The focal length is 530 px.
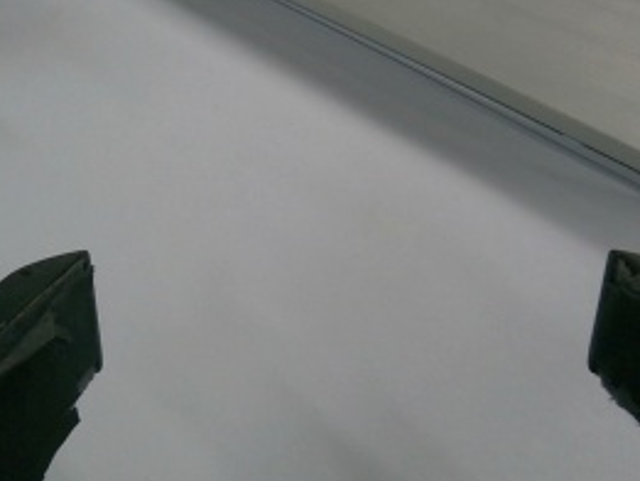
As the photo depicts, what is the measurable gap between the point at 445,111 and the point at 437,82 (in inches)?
0.90

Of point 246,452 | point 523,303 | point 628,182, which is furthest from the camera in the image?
point 628,182

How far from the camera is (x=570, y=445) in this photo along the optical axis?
0.168 metres

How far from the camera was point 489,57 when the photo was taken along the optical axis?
0.265 m

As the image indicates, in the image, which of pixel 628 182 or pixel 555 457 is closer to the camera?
pixel 555 457

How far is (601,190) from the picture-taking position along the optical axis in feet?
0.769

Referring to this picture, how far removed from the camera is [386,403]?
0.175 meters

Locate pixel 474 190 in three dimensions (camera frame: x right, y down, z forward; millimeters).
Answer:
(66, -22, 233)

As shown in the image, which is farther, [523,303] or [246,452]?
[523,303]

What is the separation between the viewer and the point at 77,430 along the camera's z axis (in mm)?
166

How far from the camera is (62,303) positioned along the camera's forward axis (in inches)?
2.86

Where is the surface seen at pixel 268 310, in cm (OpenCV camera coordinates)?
(-1.9, 2.6, 19.5)

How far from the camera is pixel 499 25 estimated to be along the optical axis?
0.283m

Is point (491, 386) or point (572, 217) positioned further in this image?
point (572, 217)

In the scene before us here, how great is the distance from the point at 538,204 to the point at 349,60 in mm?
127

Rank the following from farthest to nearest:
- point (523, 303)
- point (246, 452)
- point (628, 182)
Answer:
point (628, 182) → point (523, 303) → point (246, 452)

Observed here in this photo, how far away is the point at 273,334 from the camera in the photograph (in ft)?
0.619

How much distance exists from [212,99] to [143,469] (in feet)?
0.581

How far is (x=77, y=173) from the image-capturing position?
233mm

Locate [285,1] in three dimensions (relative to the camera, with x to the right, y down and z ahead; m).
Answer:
(-0.021, -0.142, 0.315)

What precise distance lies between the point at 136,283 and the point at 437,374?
0.115 m

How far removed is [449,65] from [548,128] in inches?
2.21

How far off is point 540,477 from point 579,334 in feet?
0.178
